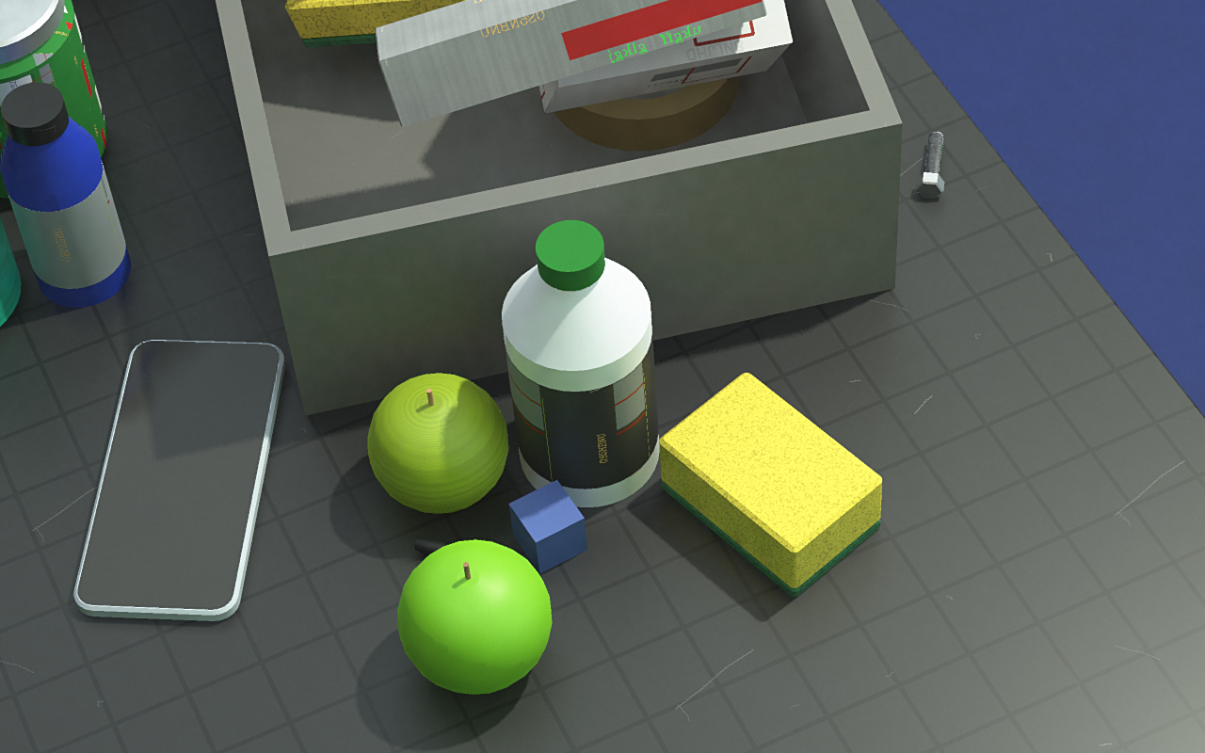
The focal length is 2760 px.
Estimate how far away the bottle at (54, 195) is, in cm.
132.4
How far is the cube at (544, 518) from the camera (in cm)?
128.8
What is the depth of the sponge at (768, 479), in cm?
127.6
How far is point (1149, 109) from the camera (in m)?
2.491
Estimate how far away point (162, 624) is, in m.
1.281
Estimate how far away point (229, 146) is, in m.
1.466
